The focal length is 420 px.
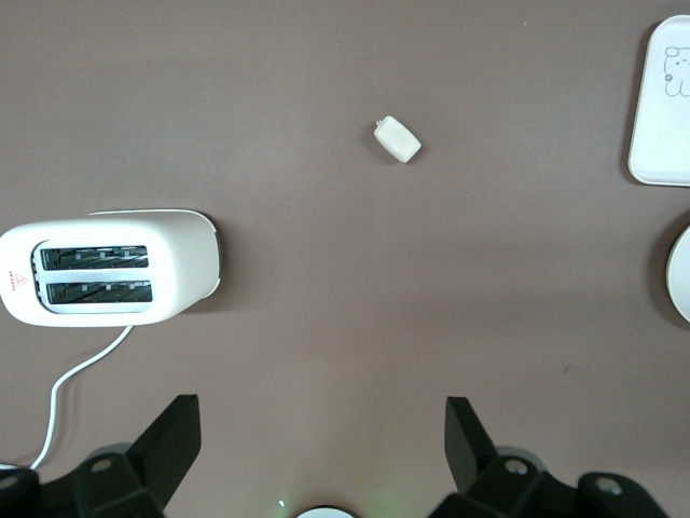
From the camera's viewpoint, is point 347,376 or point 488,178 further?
point 347,376

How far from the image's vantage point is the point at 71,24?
0.59 m

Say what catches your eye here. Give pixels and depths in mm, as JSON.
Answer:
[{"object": "white charger", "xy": [396, 139], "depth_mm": 568}]

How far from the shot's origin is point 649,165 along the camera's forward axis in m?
0.59

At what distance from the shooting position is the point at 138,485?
0.335 feet

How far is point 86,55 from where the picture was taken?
595mm

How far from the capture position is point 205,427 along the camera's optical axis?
0.69 metres

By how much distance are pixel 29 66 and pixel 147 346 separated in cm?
44.6

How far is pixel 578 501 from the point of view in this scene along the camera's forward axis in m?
0.10

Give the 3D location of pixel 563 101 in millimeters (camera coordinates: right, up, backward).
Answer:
(304, 229, -587)

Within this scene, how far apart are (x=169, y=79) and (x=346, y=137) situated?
26.8 cm

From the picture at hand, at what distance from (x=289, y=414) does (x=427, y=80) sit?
0.55 meters

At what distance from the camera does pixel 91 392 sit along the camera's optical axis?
2.242ft

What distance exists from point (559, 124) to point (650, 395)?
44.9 centimetres

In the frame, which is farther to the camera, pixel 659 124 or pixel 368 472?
pixel 368 472

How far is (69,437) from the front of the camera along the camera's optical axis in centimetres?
69.8

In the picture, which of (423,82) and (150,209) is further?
(150,209)

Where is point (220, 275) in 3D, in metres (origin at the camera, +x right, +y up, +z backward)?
(-0.197, -0.019, -0.643)
